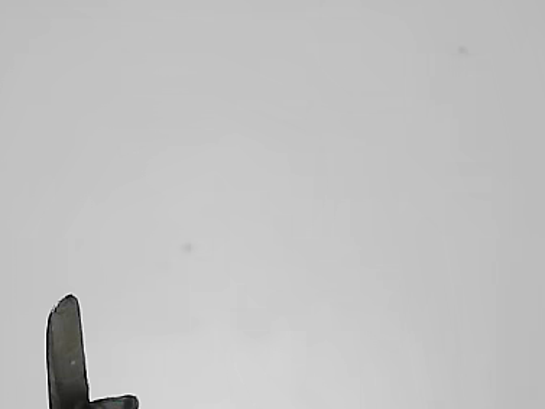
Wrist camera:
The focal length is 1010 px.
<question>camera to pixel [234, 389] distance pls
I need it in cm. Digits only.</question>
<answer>28.4</answer>
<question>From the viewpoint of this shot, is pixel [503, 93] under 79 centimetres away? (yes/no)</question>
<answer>Yes</answer>
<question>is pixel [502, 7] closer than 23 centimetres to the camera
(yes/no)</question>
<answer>No</answer>
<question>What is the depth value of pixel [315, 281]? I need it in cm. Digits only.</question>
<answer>29.9</answer>
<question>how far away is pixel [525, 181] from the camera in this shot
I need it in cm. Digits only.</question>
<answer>31.7</answer>
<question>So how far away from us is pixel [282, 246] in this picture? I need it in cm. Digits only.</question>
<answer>30.4</answer>
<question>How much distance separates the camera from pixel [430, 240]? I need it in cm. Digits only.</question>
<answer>30.6</answer>
